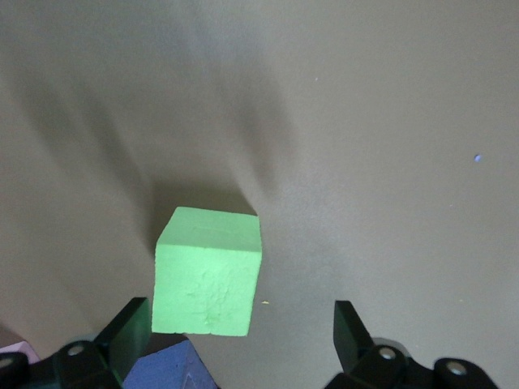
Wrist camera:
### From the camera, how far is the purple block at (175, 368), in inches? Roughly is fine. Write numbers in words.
Ten inches.

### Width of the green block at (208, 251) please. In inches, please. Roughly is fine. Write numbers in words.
Two inches.

